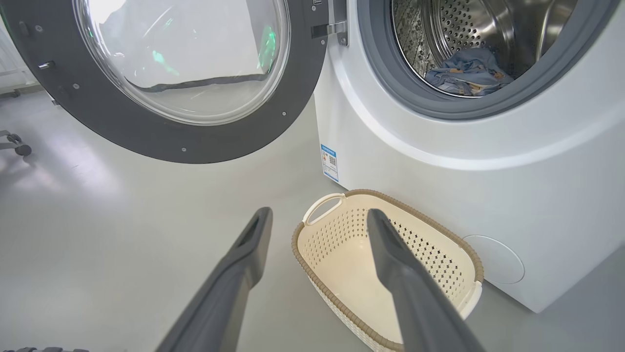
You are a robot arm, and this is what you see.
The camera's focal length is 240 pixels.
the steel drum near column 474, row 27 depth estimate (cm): 55
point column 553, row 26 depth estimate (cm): 45
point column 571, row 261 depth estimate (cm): 30
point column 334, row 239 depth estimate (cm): 51
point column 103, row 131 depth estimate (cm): 36
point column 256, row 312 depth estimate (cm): 45
